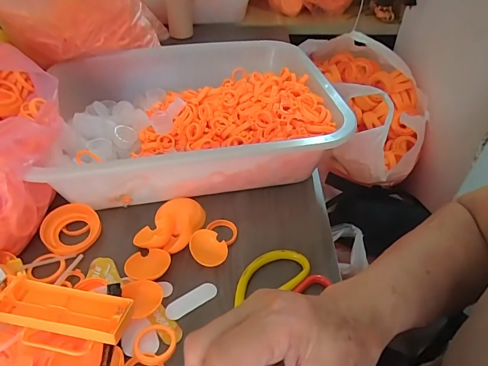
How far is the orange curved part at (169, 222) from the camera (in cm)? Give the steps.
Edge pixels: (192, 199), (148, 249)
Real size ≈ 7.3 cm
Size in pixels = sqrt((192 - 148)^2 + (249 - 199)^2) = 67 px
Focal length ≈ 350 px
Distance = focal length * real size / size in pixels = 350 * 7.3 / 67 = 38.1 cm
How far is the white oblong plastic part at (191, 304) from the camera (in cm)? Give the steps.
Edge pixels: (166, 316), (215, 286)
Real size ≈ 5.4 cm
Size in pixels = sqrt((215 - 166)^2 + (316 - 286)^2) = 57 px
Distance = focal length * real size / size in pixels = 350 * 5.4 / 57 = 33.2 cm
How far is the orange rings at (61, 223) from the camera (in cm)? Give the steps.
Edge pixels: (39, 229), (101, 229)
Real size ≈ 6.8 cm
Size in pixels = 101 - 39 = 62 px
Distance = focal length * real size / size in pixels = 350 * 6.8 / 62 = 38.4 cm
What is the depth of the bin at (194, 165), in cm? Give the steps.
Edge pixels: (24, 171), (356, 124)
Real size ≈ 46.7 cm
Size in pixels = sqrt((356 - 24)^2 + (171 - 124)^2) = 335 px
Distance = focal length * real size / size in pixels = 350 * 46.7 / 335 = 48.8 cm
